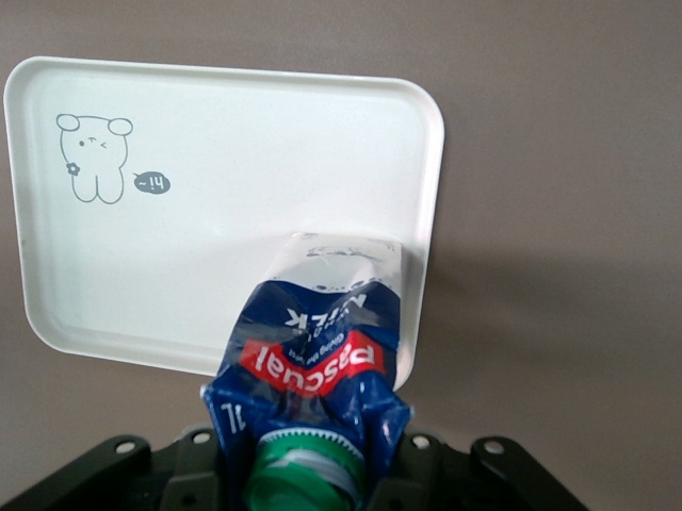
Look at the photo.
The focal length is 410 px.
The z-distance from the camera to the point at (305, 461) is 4 in.
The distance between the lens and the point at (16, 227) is 13 in.
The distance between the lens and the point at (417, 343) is 12 in.
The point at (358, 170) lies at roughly 11 in from the camera.
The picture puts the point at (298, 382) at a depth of 5 in.
